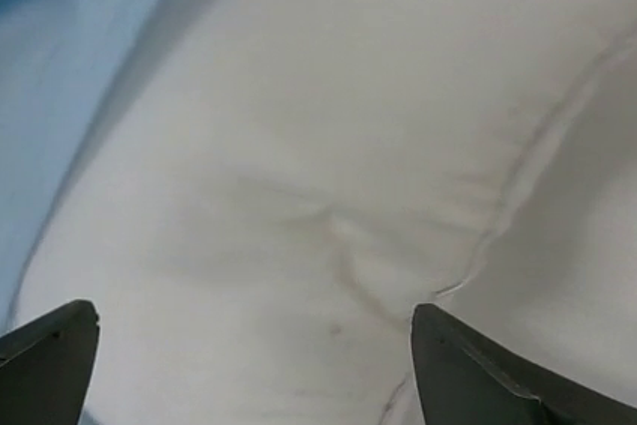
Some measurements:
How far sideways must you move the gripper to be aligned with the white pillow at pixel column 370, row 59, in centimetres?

3.7 centimetres to the right

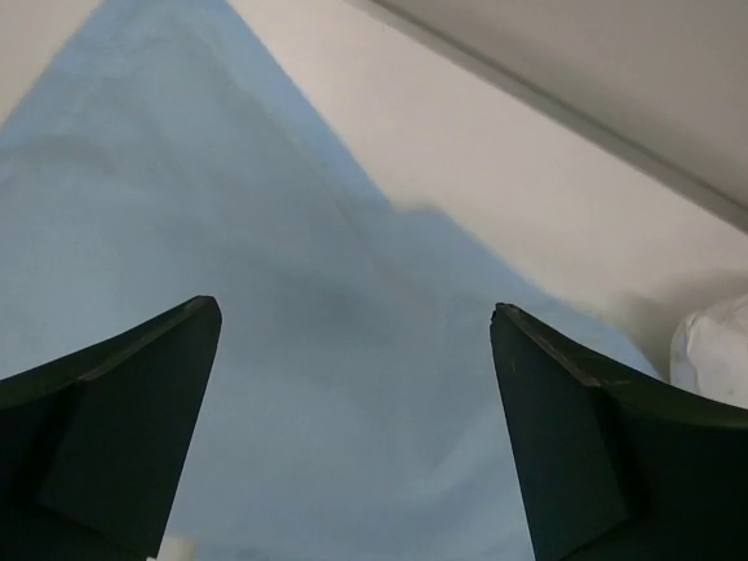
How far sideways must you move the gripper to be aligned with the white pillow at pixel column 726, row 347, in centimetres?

26.9 centimetres to the right

